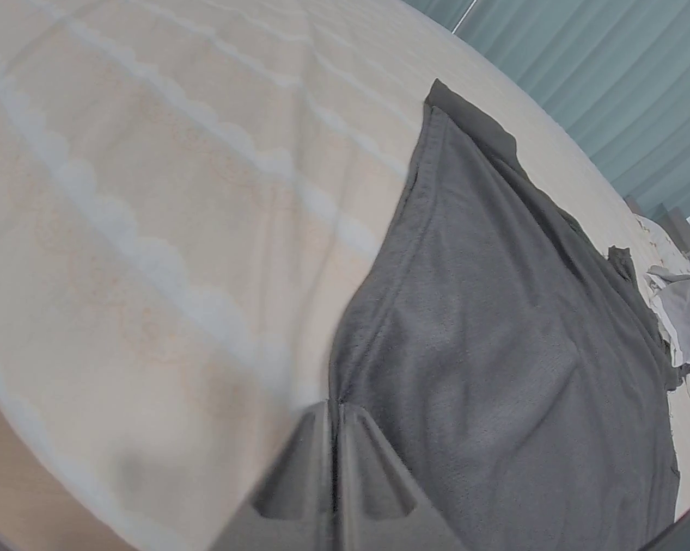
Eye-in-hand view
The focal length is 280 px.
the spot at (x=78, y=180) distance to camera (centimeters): 9
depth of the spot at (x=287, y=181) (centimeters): 14
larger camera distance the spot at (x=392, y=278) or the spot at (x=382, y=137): spot at (x=382, y=137)
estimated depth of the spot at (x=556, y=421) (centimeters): 15
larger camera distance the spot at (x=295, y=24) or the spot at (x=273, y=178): spot at (x=295, y=24)
